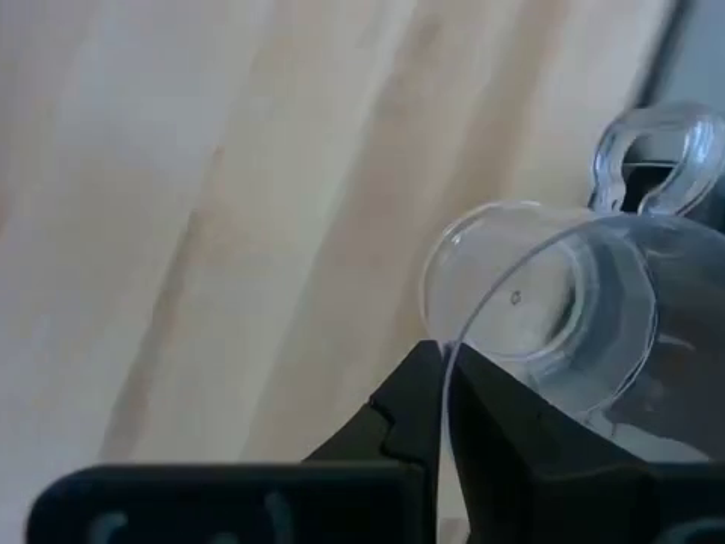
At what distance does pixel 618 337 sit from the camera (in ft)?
0.42

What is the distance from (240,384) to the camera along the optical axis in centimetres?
18.0

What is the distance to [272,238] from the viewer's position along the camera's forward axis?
0.572ft

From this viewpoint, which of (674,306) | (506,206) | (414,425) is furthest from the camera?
(506,206)

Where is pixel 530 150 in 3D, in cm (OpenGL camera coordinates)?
(7.9, 5.7, -22.5)

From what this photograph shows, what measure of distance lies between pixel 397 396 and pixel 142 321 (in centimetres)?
11.2

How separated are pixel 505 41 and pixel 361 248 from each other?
0.360ft

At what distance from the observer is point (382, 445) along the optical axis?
0.202 feet

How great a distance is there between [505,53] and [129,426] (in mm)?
204

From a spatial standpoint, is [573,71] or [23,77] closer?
[23,77]

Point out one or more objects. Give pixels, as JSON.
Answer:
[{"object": "small clear glass cup", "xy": [609, 336]}]

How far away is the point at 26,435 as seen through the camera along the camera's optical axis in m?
0.15

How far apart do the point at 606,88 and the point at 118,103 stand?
0.729 ft

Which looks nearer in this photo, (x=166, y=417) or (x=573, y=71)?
(x=166, y=417)

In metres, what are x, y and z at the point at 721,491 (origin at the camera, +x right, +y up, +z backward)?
(0.026, -0.016, -0.033)

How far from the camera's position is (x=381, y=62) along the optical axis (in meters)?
0.18

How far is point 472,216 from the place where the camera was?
0.701 feet

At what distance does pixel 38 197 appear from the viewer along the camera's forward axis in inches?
5.51
